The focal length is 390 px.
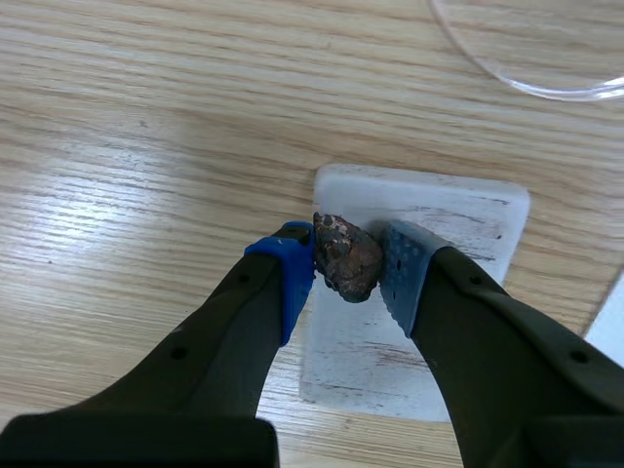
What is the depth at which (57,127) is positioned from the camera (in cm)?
12.6

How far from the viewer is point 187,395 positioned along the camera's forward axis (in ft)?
0.218

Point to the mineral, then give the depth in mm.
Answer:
(343, 253), 128 mm

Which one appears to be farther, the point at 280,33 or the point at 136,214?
the point at 136,214

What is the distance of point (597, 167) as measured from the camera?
11.2 cm

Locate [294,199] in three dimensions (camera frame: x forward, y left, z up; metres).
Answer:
(0.129, 0.007, 0.014)

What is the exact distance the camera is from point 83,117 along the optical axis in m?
0.123

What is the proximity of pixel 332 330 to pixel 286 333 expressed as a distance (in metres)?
0.021

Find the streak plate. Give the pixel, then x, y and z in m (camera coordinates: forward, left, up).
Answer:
(449, 210), at (0.110, -0.039, 0.009)

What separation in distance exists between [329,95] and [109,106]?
0.070 meters

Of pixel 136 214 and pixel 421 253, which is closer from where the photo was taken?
pixel 421 253

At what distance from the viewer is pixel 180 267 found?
0.148 metres

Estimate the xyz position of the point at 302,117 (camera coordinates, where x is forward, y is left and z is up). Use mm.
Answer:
(115, 4, 37)

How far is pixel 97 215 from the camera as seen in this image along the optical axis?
0.141 m

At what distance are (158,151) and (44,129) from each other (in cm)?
4.0

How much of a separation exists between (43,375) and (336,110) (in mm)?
196

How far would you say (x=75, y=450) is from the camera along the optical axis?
0.154 ft

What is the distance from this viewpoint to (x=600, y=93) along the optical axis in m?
0.103

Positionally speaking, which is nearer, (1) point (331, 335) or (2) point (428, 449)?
(1) point (331, 335)
